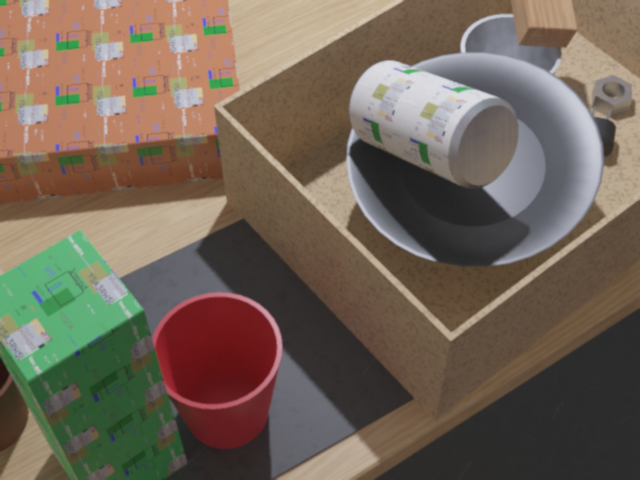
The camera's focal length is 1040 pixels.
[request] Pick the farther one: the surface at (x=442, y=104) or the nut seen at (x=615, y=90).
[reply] the nut seen at (x=615, y=90)
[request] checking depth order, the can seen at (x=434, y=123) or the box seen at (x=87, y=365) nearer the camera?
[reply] the box
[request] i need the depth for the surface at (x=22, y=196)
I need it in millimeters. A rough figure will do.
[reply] 873 mm
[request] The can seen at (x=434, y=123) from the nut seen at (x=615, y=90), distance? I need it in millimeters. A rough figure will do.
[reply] 291 mm
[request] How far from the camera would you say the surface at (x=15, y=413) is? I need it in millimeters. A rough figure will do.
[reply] 723 mm
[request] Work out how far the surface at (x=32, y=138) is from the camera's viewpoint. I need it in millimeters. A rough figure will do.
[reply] 842 mm
